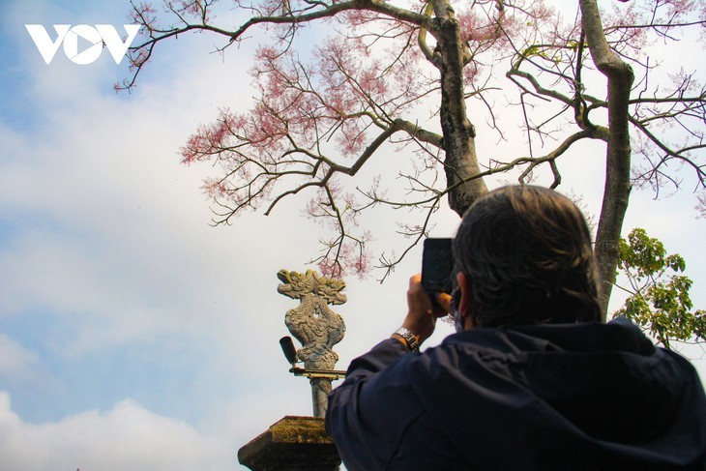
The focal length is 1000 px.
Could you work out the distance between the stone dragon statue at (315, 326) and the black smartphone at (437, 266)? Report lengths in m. 3.266 meters
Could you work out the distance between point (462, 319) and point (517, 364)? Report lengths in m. 0.182 meters
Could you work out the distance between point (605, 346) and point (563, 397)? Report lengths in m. 0.100 meters
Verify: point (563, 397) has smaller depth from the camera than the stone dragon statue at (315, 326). yes
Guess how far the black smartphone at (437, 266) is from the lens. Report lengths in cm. 173.8 centimeters
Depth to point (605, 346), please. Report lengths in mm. 1429 millimeters
